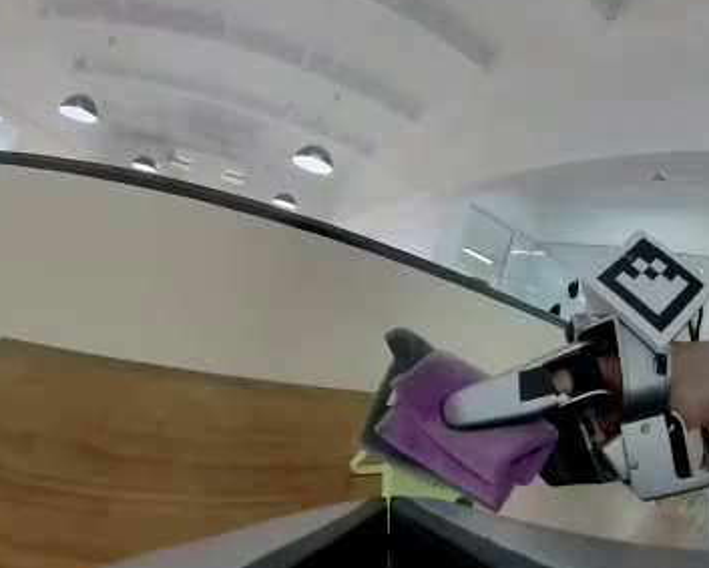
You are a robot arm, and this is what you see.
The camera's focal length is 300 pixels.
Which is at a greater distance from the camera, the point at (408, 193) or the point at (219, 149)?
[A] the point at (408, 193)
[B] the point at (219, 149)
[B]
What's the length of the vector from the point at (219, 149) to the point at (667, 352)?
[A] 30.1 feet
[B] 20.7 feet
[B]
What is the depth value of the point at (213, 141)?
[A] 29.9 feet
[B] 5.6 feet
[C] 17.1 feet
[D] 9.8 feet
[C]
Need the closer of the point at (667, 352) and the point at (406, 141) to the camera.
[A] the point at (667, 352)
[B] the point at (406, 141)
[A]
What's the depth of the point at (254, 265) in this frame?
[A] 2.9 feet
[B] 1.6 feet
[B]
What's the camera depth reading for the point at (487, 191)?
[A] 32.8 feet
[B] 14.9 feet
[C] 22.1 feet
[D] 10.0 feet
[D]
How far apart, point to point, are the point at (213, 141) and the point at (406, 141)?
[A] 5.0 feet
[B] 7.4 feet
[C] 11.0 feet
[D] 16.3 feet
[C]
